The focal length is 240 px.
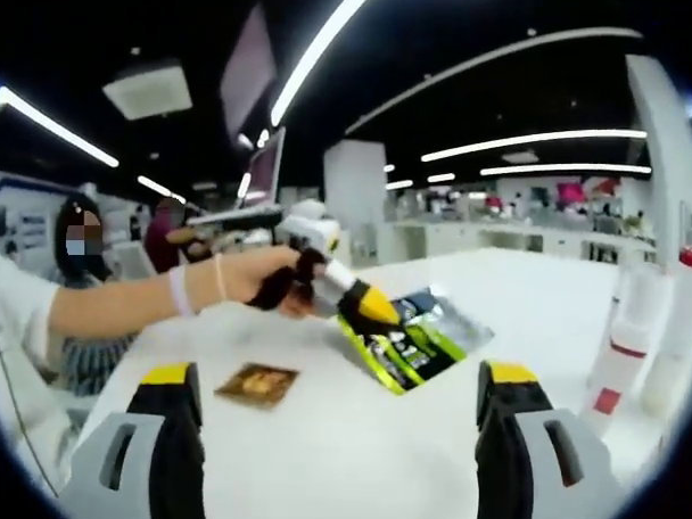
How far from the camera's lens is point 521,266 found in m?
0.556

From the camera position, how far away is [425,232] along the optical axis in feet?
10.179

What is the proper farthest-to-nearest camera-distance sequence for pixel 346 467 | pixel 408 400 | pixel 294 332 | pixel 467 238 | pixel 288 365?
pixel 467 238
pixel 294 332
pixel 288 365
pixel 408 400
pixel 346 467

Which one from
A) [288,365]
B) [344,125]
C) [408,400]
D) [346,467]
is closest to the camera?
[346,467]

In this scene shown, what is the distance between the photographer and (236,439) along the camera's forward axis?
12.3cm

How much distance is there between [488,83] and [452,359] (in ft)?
12.073

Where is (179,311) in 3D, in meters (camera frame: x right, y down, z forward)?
(-0.189, 0.059, 0.223)

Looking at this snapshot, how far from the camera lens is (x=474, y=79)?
220.0 cm

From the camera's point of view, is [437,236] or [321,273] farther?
[437,236]

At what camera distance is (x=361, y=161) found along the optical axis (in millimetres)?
4389

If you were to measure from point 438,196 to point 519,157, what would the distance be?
2163 mm

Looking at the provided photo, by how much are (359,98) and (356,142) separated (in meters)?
1.233

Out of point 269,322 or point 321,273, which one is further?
point 269,322

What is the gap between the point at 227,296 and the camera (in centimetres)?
24.5

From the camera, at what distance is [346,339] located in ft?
0.921

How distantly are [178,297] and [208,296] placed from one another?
0.038 metres

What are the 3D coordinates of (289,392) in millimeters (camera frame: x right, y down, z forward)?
(-49, 116, 184)

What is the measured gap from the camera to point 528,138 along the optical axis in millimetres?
3144

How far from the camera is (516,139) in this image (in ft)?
10.947

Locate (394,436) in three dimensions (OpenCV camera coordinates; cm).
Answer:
(3.4, 12.1, 13.1)

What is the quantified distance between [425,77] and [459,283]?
304.8 cm

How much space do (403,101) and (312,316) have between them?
3989mm

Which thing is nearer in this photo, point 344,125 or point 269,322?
point 269,322
